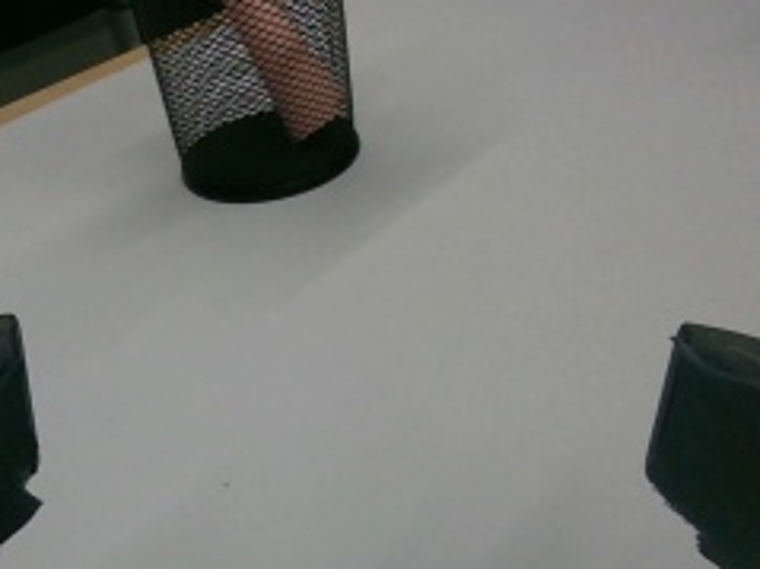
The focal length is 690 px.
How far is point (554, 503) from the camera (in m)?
0.161
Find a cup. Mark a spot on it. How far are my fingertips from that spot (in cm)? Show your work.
Where the fingertips would meet: pixel (323, 348), depth ≈ 10.8 cm
Cup: pixel (255, 93), depth ≈ 27.2 cm
Forward = object depth - fingertip depth = 27.2 - 10.8 = 16.4 cm
Right of the fingertips ≈ -1.9 cm
Down from the fingertips ≈ -10.8 cm
Straight-line distance = √(forward² + right² + down²) = √(16.4² + (-1.9)² + (-10.8)²) = 19.7 cm
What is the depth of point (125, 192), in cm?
32.8
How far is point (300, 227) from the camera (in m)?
0.275
